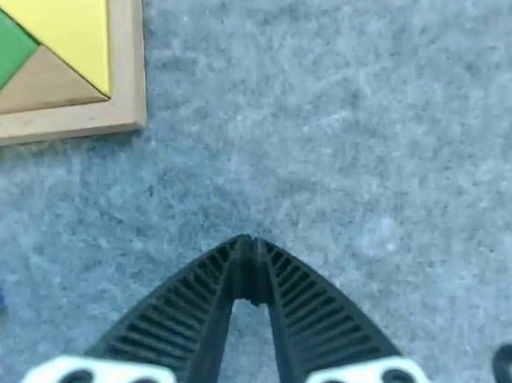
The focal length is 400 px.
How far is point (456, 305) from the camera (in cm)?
12.8
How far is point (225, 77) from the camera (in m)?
0.148
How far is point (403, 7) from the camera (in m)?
0.145
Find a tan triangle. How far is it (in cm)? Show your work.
Pixel: (46, 83)
Opposite edges: (38, 48), (46, 107)
Apparent span = √((46 - 38)² + (107 - 48)²) = 60 px
Physical span ≈ 2.3 cm
Depth = focal length × physical span / apparent span = 400 × 2.3 / 60 = 15.3 cm
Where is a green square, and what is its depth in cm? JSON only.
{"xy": [8, 47], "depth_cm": 14.7}
